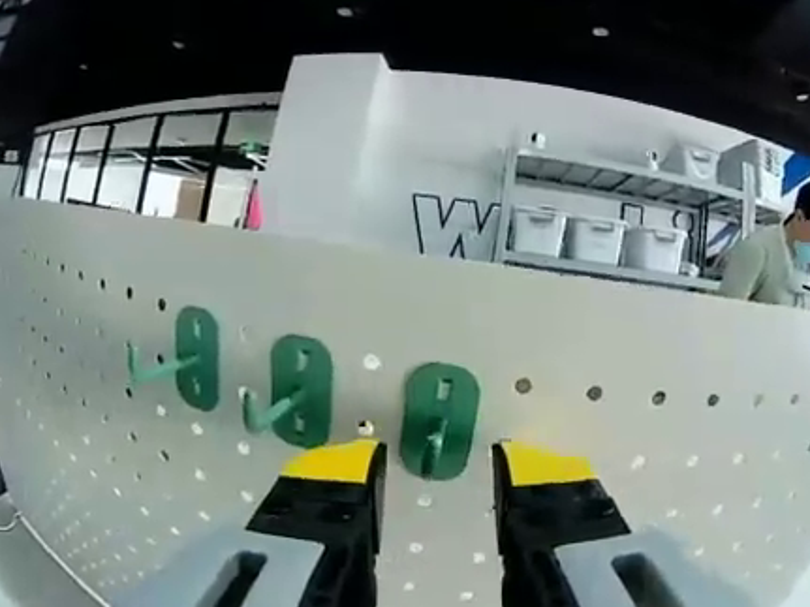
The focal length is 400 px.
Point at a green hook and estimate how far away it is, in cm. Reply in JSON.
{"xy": [440, 423], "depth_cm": 12.7}
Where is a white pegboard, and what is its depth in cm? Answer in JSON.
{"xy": [598, 416], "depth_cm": 12.1}
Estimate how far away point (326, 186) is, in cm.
252.0
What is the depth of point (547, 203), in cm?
250.0
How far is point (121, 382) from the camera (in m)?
0.149
